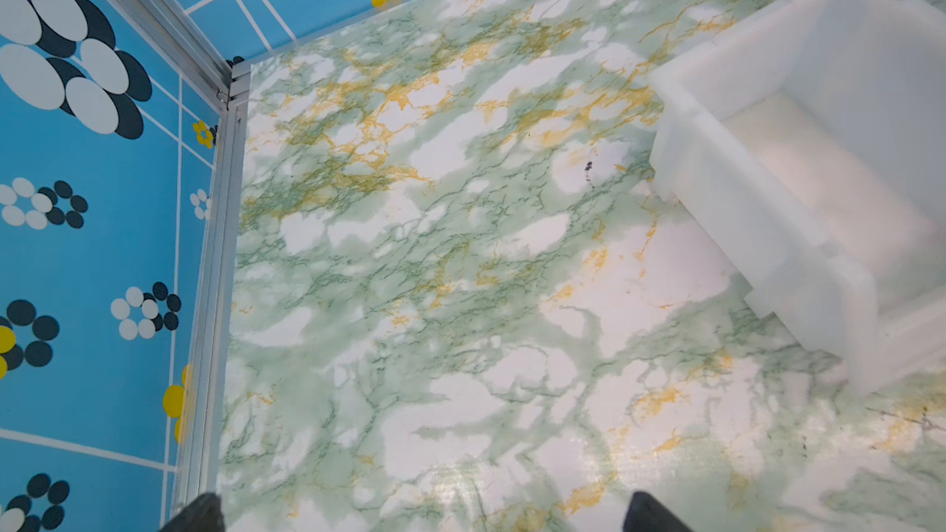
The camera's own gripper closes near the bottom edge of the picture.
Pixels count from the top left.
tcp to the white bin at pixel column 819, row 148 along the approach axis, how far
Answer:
about 214 mm
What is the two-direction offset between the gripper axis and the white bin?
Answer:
right: 269 mm, up: 38 mm
